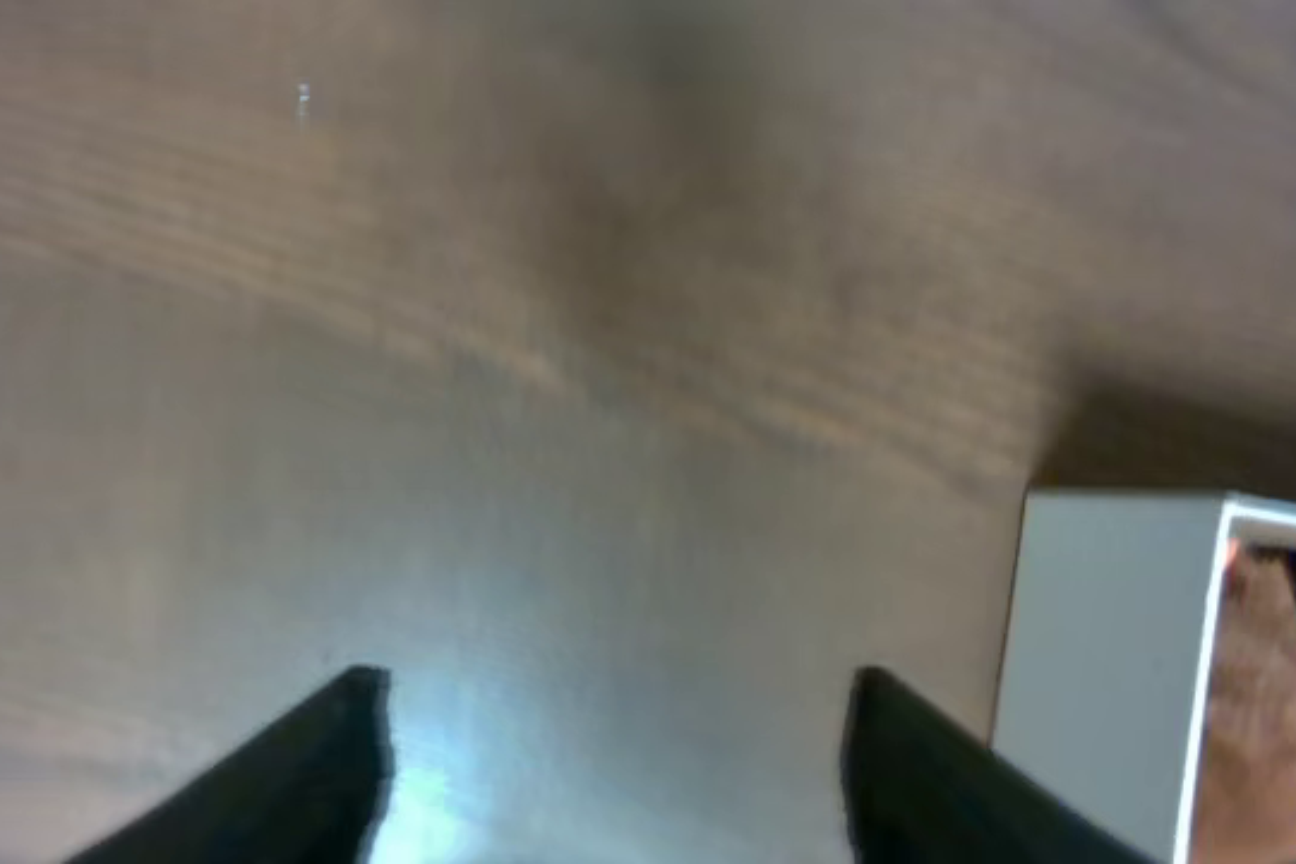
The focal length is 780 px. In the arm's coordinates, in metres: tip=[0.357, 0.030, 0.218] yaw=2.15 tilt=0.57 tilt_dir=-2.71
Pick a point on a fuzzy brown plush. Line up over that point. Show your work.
Fuzzy brown plush: pixel (1282, 752)
Going straight down, the gripper lands at: (549, 571)
Offset right in the image ≈ 0.232 m
Offset up in the image ≈ -0.050 m
Image right, in the arm's axes = (cos(yaw), sin(yaw)) = (cos(2.15), sin(2.15)) = (-0.547, 0.837)
Image up, in the arm's axes = (-sin(yaw), cos(yaw)) = (-0.837, -0.547)
Move = offset right · image right + offset up · image up = 0.232 · (-0.547, 0.837) + (-0.050) · (-0.837, -0.547) = (-0.085, 0.222) m
Goal = tip + move = (0.357, 0.030) + (-0.085, 0.222) = (0.272, 0.252) m
Distance to move = √((-0.085)² + 0.222²) = 0.238 m
Lined up to begin with (within 0.02 m)? 0.238 ≥ 0.02, so no
